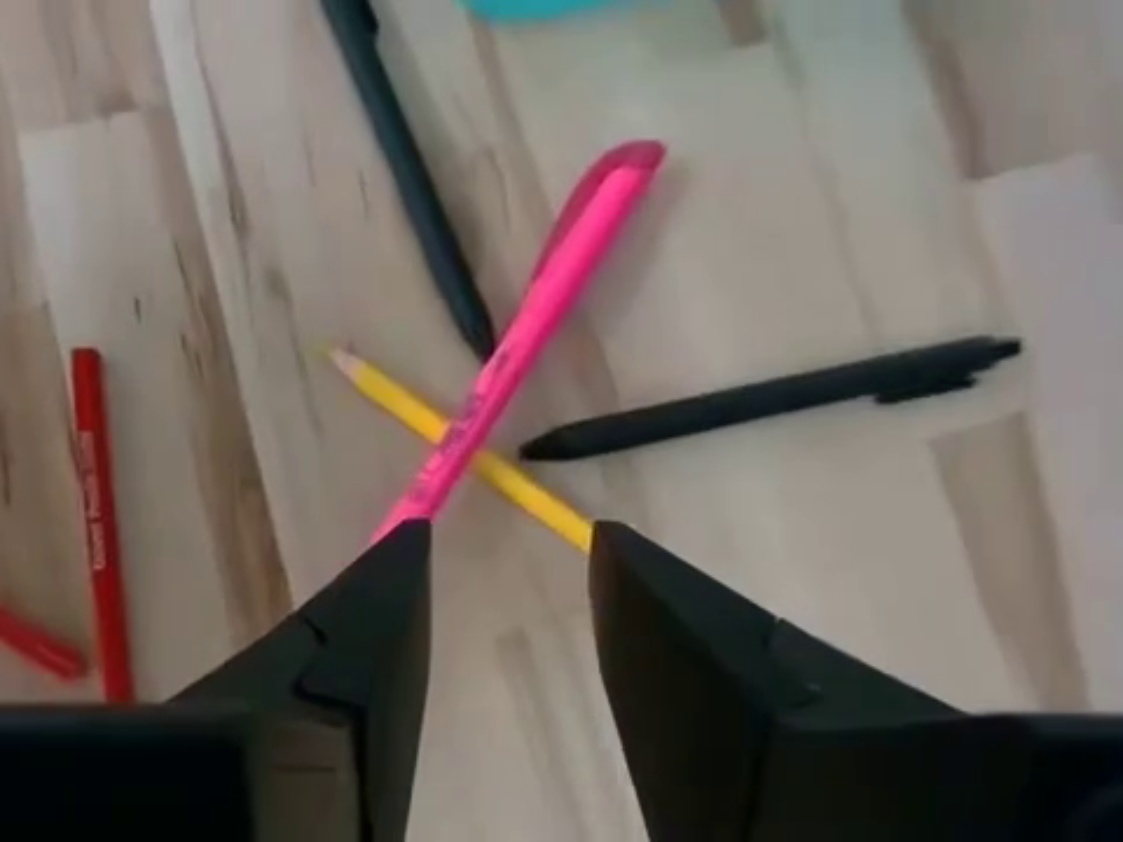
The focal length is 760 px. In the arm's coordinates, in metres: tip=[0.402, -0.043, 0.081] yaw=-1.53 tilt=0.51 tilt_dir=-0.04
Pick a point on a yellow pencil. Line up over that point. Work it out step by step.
Yellow pencil: pixel (525, 482)
Going straight down, the gripper lands at: (479, 556)
Error right in the picture ≈ 0.012 m
Error up in the picture ≈ 0.020 m
Picture right, in the arm's axes = (cos(yaw), sin(yaw)) = (cos(-1.53), sin(-1.53)) = (0.041, -0.999)
Picture up, in the arm's axes = (-sin(yaw), cos(yaw)) = (0.999, 0.041)
Move = error right × picture right + error up × picture up = 0.012 × (0.041, -0.999) + 0.020 × (0.999, 0.041) = (0.020, -0.011) m
New position = tip + move = (0.402, -0.043) + (0.020, -0.011) = (0.422, -0.054) m
Length of the move = √(0.020² + (-0.011)²) = 0.023 m
Lined up before moving (within 0.02 m)? 0.023 ≥ 0.02, so no
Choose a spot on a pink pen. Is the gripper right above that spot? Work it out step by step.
Pink pen: pixel (525, 330)
Going straight down, the gripper lands at: (479, 556)
Error right in the picture ≈ 0.011 m
Error up in the picture ≈ 0.059 m
Picture right, in the arm's axes = (cos(yaw), sin(yaw)) = (cos(-1.53), sin(-1.53)) = (0.041, -0.999)
Picture up, in the arm's axes = (-sin(yaw), cos(yaw)) = (0.999, 0.041)
Move = error right × picture right + error up × picture up = 0.011 × (0.041, -0.999) + 0.059 × (0.999, 0.041) = (0.059, -0.009) m
New position = tip + move = (0.402, -0.043) + (0.059, -0.009) = (0.461, -0.052) m
Length of the move = √(0.059² + (-0.009)²) = 0.060 m
Lined up (within 0.02 m)? 0.060 ≥ 0.02, so no
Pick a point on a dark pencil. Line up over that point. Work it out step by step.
Dark pencil: pixel (405, 164)
Going straight down, the gripper lands at: (479, 556)
Error right in the picture ≈ -0.020 m
Error up in the picture ≈ 0.107 m
Picture right, in the arm's axes = (cos(yaw), sin(yaw)) = (cos(-1.53), sin(-1.53)) = (0.041, -0.999)
Picture up, in the arm's axes = (-sin(yaw), cos(yaw)) = (0.999, 0.041)
Move = error right × picture right + error up × picture up = -0.020 × (0.041, -0.999) + 0.107 × (0.999, 0.041) = (0.106, 0.024) m
New position = tip + move = (0.402, -0.043) + (0.106, 0.024) = (0.508, -0.019) m
Length of the move = √(0.106² + 0.024²) = 0.109 m
Lined up before moving (within 0.02 m)? 0.109 ≥ 0.02, so no
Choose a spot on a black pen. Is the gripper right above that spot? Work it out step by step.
Black pen: pixel (777, 398)
Going straight down, the gripper lands at: (479, 556)
Error right in the picture ≈ 0.081 m
Error up in the picture ≈ 0.042 m
Picture right, in the arm's axes = (cos(yaw), sin(yaw)) = (cos(-1.53), sin(-1.53)) = (0.041, -0.999)
Picture up, in the arm's axes = (-sin(yaw), cos(yaw)) = (0.999, 0.041)
Move = error right × picture right + error up × picture up = 0.081 × (0.041, -0.999) + 0.042 × (0.999, 0.041) = (0.045, -0.079) m
New position = tip + move = (0.402, -0.043) + (0.045, -0.079) = (0.447, -0.122) m
Length of the move = √(0.045² + (-0.079)²) = 0.091 m
Lined up (within 0.02 m)? 0.091 ≥ 0.02, so no
